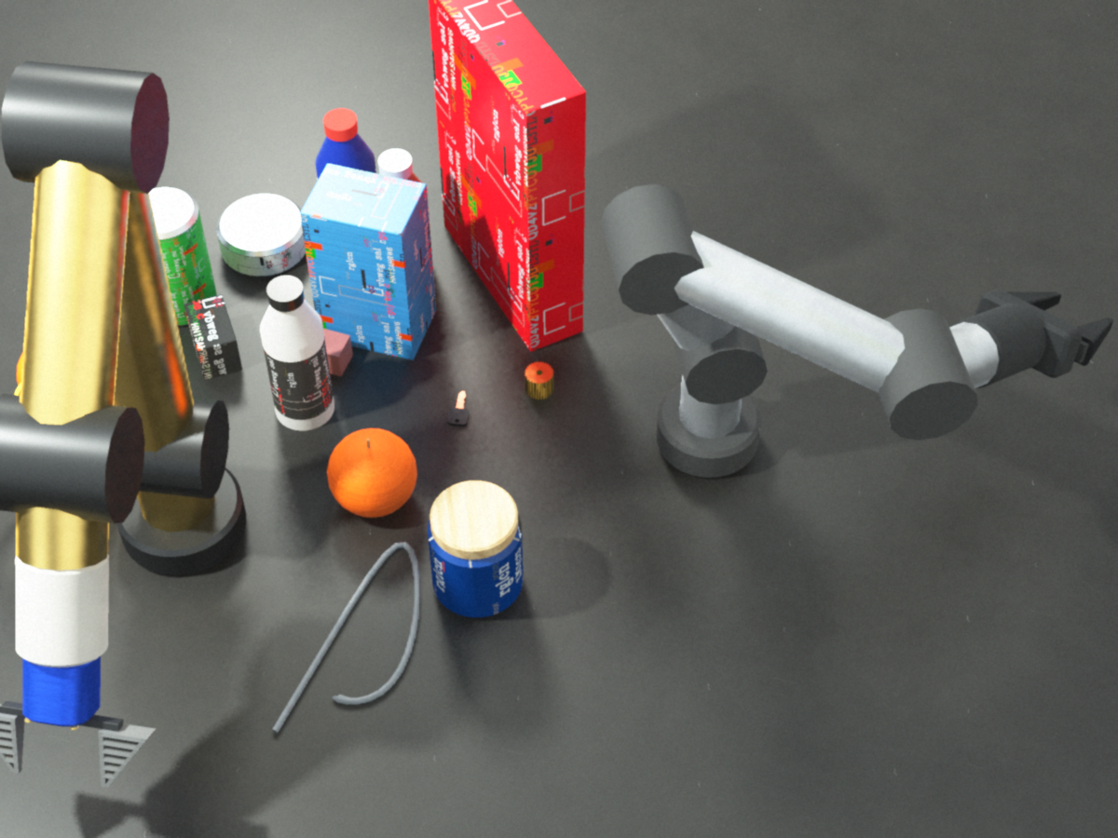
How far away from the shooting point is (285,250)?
1749mm

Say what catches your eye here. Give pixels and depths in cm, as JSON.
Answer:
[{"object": "gear", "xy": [538, 380], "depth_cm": 165.5}, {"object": "can", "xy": [261, 235], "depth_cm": 175.4}]

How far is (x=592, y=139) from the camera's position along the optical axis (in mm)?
1890

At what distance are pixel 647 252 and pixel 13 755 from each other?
594 millimetres

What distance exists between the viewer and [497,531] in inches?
57.38

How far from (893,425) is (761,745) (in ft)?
0.894

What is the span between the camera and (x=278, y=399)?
162.6cm

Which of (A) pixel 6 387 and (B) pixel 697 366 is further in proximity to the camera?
(A) pixel 6 387

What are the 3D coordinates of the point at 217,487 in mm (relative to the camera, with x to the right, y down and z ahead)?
(-280, 56, 1508)

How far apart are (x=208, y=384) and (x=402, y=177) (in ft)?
0.851

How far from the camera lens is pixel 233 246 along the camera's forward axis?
1746 millimetres

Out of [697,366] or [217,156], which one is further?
[217,156]

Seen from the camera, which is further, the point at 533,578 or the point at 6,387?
the point at 6,387

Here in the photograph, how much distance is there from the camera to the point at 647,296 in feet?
4.675

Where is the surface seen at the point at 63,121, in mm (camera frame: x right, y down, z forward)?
(-325, -196, 1210)

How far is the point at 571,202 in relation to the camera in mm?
1585

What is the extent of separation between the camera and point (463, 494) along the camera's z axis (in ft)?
4.856

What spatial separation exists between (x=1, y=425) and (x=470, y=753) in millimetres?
451
